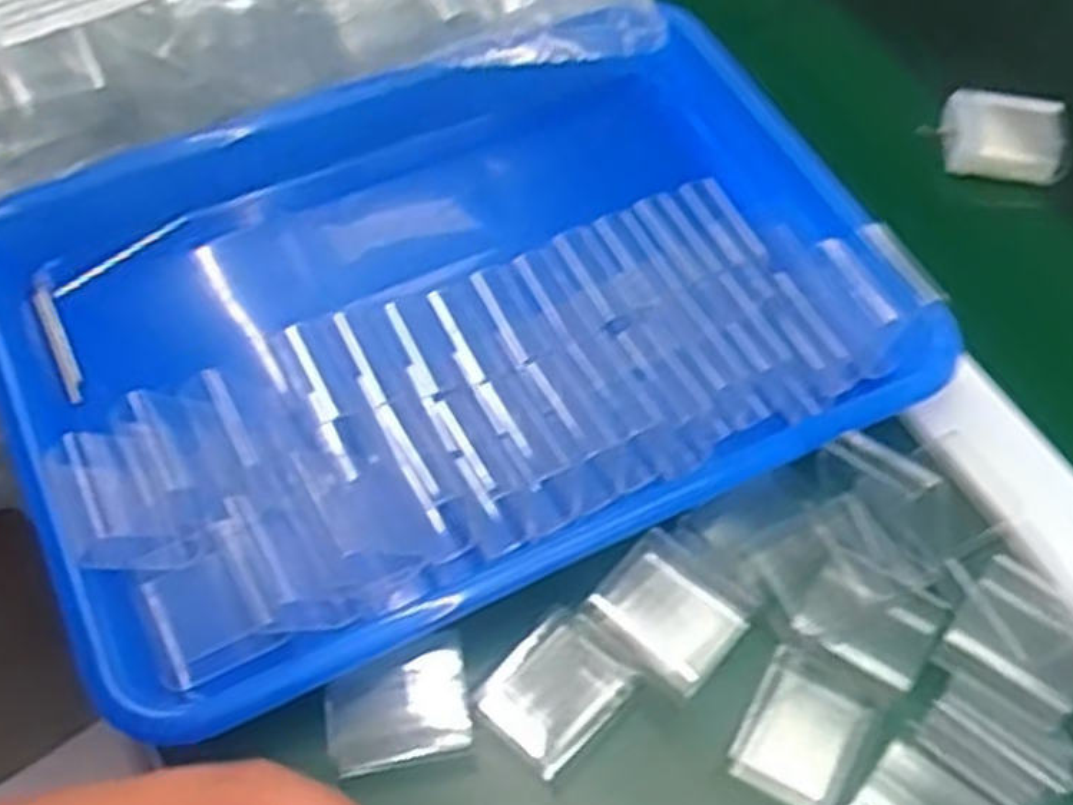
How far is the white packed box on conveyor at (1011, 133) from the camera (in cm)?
52.2
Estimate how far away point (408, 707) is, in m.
0.351
